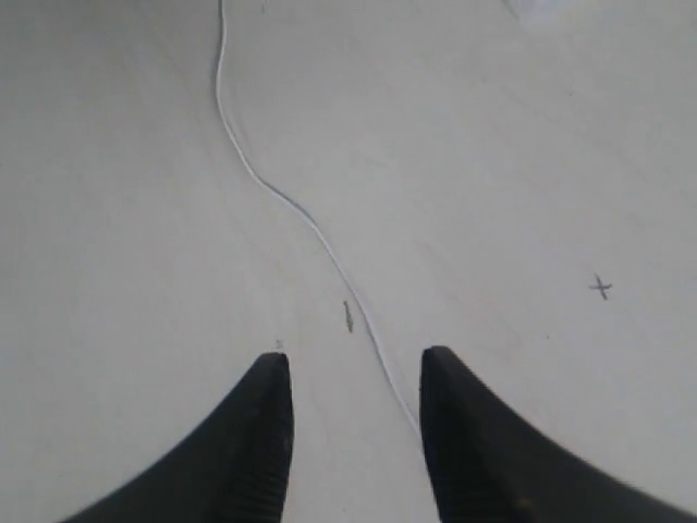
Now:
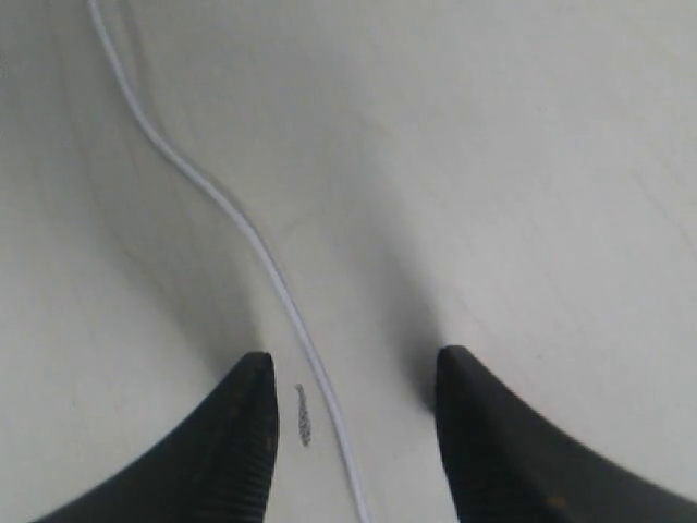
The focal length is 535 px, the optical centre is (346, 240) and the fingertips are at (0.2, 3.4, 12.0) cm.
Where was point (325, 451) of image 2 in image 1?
[361, 334]
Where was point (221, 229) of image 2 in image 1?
[297, 225]
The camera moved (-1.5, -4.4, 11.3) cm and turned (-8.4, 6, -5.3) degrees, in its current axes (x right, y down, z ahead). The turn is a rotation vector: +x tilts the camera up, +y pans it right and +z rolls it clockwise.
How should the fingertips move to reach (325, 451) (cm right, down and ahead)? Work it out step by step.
Match in image 1: (361, 334)
Lens distortion: small
Corrected for the turn = (361, 334) rotated by (8.4, -6, 5.3) degrees = (300, 253)
Parallax in y = 253 − 451 = -198 px
Pixels from centre = 253 − 240 = 13 px
Depth = (focal length × move down − pixels from centre × move ahead) ÷ parallax = (535 × (-4.4) − 13 × 11.3) ÷ (-198) = (-2354 − 146.9) ÷ (-198) = -2500.9 ÷ (-198) = 12.6 cm
Right of the camera = (x − centre x) × depth ÷ focal length = (325 − 346) × 12.6 ÷ 535 = -0.5 cm
Down from the camera = (y − centre y) × depth ÷ focal length = (451 − 240) × 12.6 ÷ 535 = 5.0 cm
From the fingertips = (right, down, depth) − fingertips = (-0.5, 5.0, 12.6) − (0.2, 3.4, 12.0) = (-0.7, 1.6, 0.6) cm
Between the fingers? maybe
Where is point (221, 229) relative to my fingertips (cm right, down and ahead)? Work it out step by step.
Match in image 1: (297, 225)
Lens distortion: small
Corrected for the turn = (297, 225) rotated by (8.4, -6, 5.3) degrees = (244, 138)
Parallax in y = 138 − 229 = -91 px
Pixels from centre = 138 − 240 = -102 px
Depth = (focal length × move down − pixels from centre × move ahead) ÷ parallax = (535 × (-4.4) − (-102) × 11.3) ÷ (-91) = (-2354 − (-1152.6)) ÷ (-91) = -1201.4 ÷ (-91) = 13.2 cm
Right of the camera = (x − centre x) × depth ÷ focal length = (221 − 346) × 13.2 ÷ 535 = -3.1 cm
Down from the camera = (y − centre y) × depth ÷ focal length = (229 − 240) × 13.2 ÷ 535 = -0.3 cm
From the fingertips = (right, down, depth) − fingertips = (-3.1, -0.3, 13.2) − (0.2, 3.4, 12.0) = (-3.3, -3.7, 1.2) cm
Between the fingers? no
